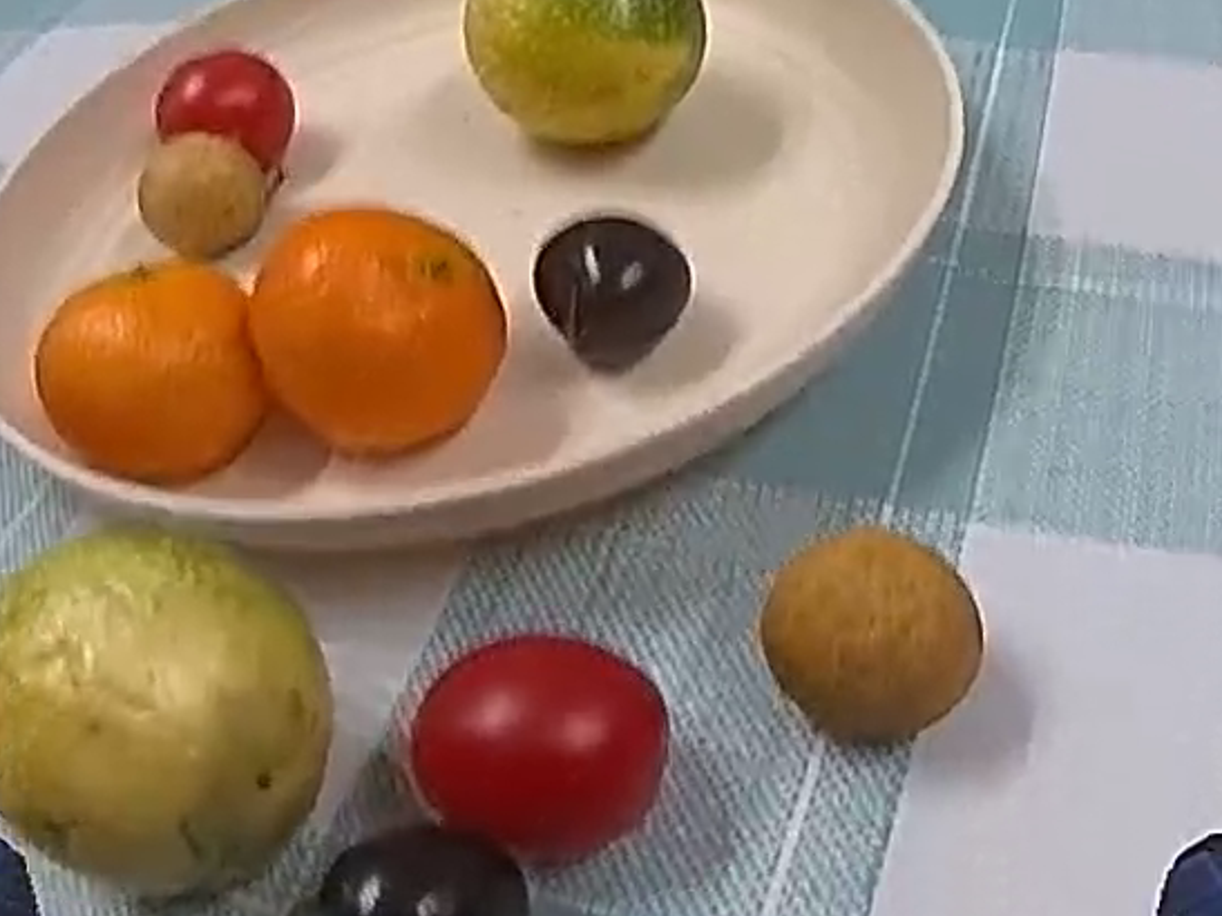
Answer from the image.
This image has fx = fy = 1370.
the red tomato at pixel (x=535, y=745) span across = 1.2 in.
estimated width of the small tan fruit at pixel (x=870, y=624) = 1.1 in.
